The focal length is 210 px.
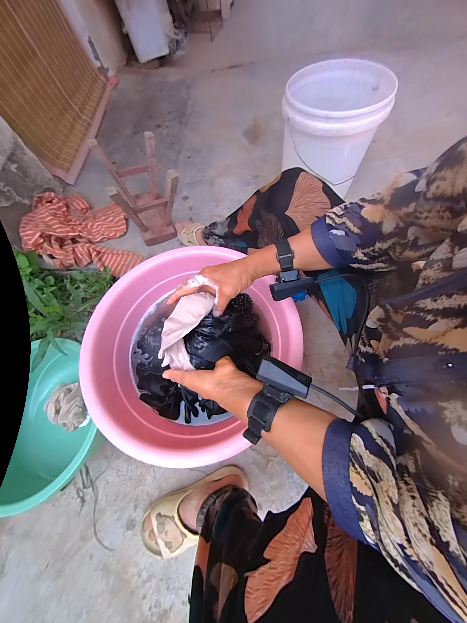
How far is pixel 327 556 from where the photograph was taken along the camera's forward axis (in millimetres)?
175

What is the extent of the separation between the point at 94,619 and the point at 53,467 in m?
0.31

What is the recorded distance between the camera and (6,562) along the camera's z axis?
1.545ft

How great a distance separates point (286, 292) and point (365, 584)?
0.39 metres

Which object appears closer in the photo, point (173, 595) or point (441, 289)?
point (441, 289)

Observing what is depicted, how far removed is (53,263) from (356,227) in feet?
3.00

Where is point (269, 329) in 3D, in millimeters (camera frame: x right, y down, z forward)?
(101, 50, 578)

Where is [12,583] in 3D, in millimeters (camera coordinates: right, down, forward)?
(-489, 601, 458)

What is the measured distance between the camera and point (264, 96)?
3.907ft

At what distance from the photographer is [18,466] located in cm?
49.0

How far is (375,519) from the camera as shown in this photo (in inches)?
6.88

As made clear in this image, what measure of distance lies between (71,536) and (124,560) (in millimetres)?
140

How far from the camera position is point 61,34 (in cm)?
88.5

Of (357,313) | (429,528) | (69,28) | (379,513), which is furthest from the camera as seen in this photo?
(69,28)

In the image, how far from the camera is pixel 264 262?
344 millimetres

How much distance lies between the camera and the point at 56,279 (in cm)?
78.2

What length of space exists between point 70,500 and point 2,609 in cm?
20.8

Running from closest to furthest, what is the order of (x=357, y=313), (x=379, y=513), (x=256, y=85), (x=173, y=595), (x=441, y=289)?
(x=379, y=513)
(x=441, y=289)
(x=357, y=313)
(x=173, y=595)
(x=256, y=85)

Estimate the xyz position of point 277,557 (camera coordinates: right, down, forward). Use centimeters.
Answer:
(3.9, 21.8, 18.4)

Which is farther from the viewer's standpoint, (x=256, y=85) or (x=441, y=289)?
(x=256, y=85)

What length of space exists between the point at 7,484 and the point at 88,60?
1735 mm

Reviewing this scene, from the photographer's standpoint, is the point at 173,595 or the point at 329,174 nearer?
the point at 173,595

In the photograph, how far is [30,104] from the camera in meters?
0.78
